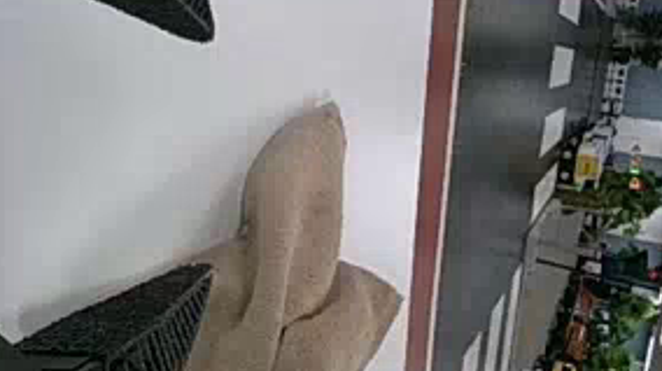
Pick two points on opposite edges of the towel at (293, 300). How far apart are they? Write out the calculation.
Real size ≈ 15.0 cm
Edges: (211, 251), (377, 350)
Size in the image = √((377 - 211)² + (350 - 251)²) = 193 px
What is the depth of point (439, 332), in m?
3.76
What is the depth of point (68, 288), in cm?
27.4
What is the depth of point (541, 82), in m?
6.07
